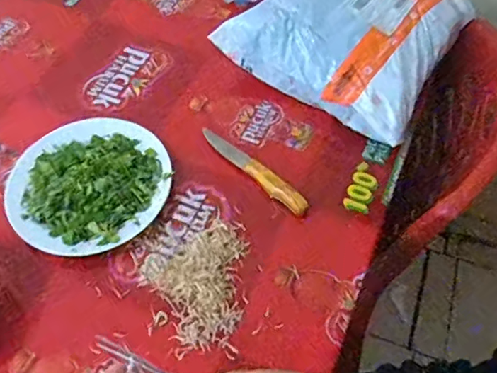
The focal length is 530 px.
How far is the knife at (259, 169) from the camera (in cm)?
73.8
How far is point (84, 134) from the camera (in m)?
0.689
